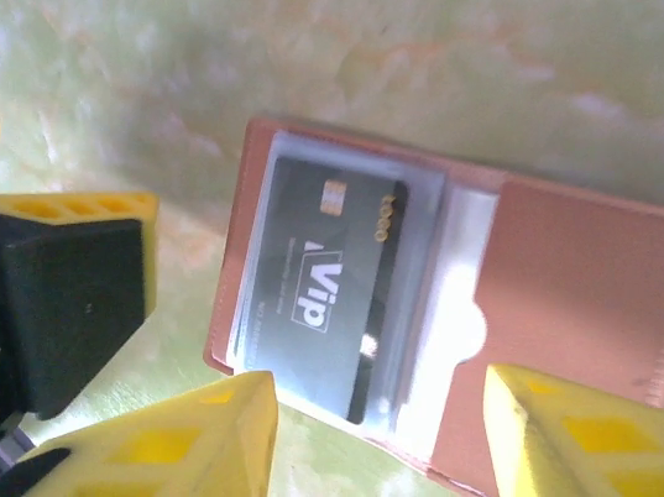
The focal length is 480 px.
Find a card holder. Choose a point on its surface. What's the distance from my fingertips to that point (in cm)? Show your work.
Where the fingertips would meet: at (379, 389), depth ≈ 9.3 cm
Card holder: at (558, 280), depth ≈ 14.8 cm
Ahead = object depth − fingertip depth = 14.8 − 9.3 = 5.5 cm
Right of the fingertips ≈ 5.6 cm
Down from the fingertips ≈ -1.2 cm
Straight-line distance = √(ahead² + right² + down²) = √(5.5² + 5.6² + (-1.2)²) = 7.9 cm
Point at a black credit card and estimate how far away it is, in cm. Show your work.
Pixel: (327, 252)
Opposite edges: (297, 394), (345, 169)
Span in pixels = √((345 − 297)² + (394 − 169)²) = 230 px
Actual span ≈ 8.6 cm
Distance from the camera = focal length × actual span ÷ span in pixels = 480 × 8.6 ÷ 230 = 17.9 cm
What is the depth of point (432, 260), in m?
0.161
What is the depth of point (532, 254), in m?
0.151
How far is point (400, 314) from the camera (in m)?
0.166
